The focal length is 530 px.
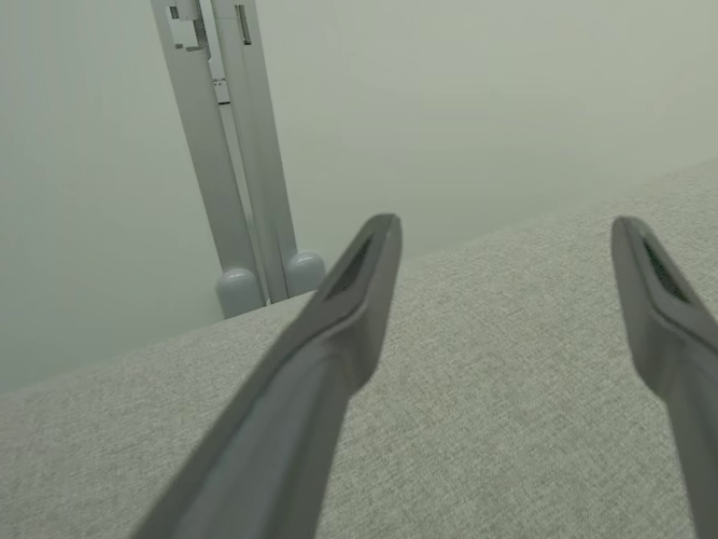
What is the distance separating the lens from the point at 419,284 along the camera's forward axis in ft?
1.006

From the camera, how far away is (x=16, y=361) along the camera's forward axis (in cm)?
56.8

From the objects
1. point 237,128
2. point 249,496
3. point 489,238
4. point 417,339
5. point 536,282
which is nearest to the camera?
point 249,496

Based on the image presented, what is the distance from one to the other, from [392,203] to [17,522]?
1.544ft

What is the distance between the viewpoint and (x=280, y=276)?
2.036 ft

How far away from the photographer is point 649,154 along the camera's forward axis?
2.464 feet

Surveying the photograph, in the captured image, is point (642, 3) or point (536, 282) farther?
point (642, 3)

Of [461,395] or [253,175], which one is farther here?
[253,175]

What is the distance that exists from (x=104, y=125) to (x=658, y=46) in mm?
692

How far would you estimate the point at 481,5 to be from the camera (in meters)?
0.550

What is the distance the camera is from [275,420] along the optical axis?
69 mm

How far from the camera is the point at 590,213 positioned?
0.355 meters

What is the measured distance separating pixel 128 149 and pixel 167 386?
32.3 cm

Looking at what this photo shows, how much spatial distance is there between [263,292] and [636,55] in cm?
58.8

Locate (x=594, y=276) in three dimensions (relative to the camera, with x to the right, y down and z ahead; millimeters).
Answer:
(132, 6, 279)

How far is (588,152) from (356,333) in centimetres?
72.1

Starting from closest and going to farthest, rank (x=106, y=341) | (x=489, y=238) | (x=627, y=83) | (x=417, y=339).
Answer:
1. (x=417, y=339)
2. (x=489, y=238)
3. (x=106, y=341)
4. (x=627, y=83)

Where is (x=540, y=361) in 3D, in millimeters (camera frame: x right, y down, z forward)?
(80, 41, 227)

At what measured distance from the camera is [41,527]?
203mm

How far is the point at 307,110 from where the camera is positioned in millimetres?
545

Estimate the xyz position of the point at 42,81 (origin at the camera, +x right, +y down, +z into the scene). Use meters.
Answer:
(-0.251, -0.153, 0.471)

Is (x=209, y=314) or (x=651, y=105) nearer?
(x=209, y=314)

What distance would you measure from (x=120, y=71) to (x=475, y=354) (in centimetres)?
41.0
